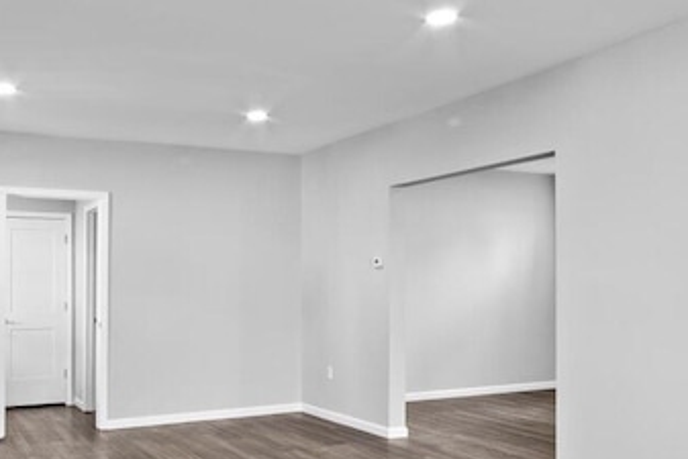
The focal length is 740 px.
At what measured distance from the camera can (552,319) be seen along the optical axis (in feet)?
29.3

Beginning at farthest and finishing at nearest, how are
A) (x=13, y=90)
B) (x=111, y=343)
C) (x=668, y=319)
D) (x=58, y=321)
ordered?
(x=58, y=321) → (x=111, y=343) → (x=13, y=90) → (x=668, y=319)

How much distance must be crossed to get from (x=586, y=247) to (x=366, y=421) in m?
2.73

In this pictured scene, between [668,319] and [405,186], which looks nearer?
[668,319]

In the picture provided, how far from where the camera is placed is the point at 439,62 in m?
4.52

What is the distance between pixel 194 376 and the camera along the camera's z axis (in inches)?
264

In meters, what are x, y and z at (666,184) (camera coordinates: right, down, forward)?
(1.64, -0.22, 4.04)

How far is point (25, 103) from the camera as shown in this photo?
5.07 m

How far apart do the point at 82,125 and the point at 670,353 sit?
4.46 meters

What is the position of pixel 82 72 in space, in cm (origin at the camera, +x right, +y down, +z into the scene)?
(-161, -97, 443)

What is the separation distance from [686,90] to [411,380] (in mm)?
4755

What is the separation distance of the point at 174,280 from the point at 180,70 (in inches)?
105

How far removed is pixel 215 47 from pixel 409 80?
4.54ft

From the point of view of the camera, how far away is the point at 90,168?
6.34 metres

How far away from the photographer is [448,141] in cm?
557

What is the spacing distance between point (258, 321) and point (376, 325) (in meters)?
1.36

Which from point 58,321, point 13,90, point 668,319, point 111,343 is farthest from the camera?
point 58,321

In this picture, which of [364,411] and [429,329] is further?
[429,329]

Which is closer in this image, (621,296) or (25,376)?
(621,296)

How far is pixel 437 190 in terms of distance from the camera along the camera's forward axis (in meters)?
8.32

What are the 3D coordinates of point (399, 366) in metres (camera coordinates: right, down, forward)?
(0.44, 1.14, 6.18)

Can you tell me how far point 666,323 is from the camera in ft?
13.1

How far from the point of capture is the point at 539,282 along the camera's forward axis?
9.03 m
